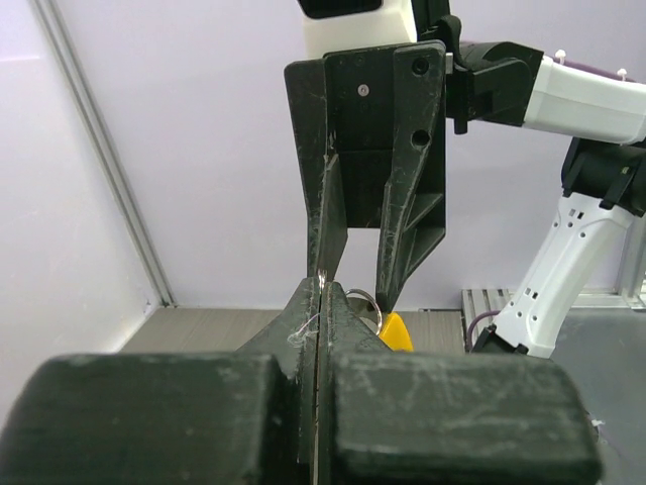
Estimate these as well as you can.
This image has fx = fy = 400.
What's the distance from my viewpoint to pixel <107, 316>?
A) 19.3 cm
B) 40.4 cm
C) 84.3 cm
C
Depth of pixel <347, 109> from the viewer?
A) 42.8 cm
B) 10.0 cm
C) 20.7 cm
C
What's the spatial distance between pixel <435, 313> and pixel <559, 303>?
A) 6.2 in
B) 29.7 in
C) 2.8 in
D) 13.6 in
D
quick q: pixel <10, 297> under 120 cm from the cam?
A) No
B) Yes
B
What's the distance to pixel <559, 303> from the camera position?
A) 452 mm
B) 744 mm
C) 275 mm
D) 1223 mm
A
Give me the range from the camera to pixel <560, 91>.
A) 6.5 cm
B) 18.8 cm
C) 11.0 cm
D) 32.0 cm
D
